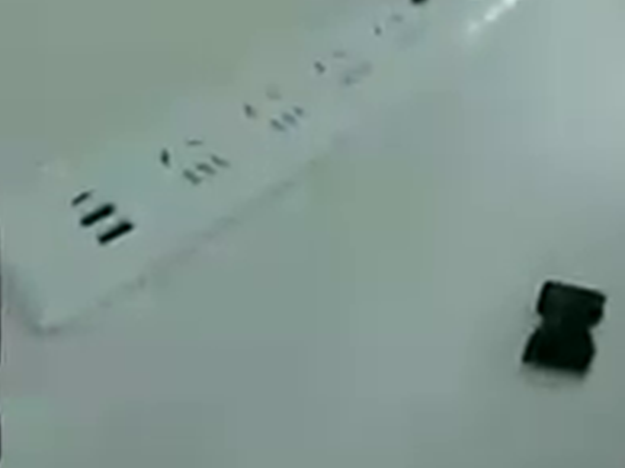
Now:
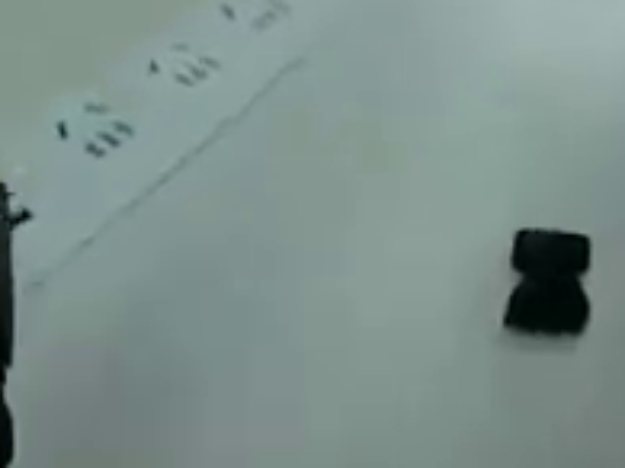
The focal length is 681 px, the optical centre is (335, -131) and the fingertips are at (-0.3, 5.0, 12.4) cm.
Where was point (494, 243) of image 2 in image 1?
[520, 294]
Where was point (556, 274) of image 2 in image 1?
[572, 322]
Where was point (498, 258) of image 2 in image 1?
[522, 305]
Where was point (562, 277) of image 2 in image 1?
[576, 325]
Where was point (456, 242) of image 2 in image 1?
[483, 291]
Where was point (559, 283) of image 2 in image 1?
[573, 330]
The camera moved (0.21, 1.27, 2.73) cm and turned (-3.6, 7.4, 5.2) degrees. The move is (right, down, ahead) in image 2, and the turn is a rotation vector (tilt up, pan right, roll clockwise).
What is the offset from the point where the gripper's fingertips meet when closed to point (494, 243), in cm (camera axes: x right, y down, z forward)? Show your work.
Same point in image 1: (520, 294)
Lens distortion: too large to triangulate
Depth by eye: about 15.1 cm
Right of the camera: about 4.1 cm
Down from the camera: about 9.5 cm
From the fingertips = (right, down, depth) - fingertips = (4.1, 9.5, 15.1) - (-0.3, 5.0, 12.4) = (4.4, 4.5, 2.7) cm
Between the fingers? no
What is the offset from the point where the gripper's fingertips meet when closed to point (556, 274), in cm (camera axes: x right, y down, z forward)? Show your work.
Same point in image 1: (572, 322)
Lens distortion: too large to triangulate
Depth by eye: about 13.3 cm
Right of the camera: about 5.2 cm
Down from the camera: about 9.5 cm
From the fingertips = (right, down, depth) - fingertips = (5.2, 9.5, 13.3) - (-0.3, 5.0, 12.4) = (5.5, 4.5, 0.9) cm
Between the fingers? no
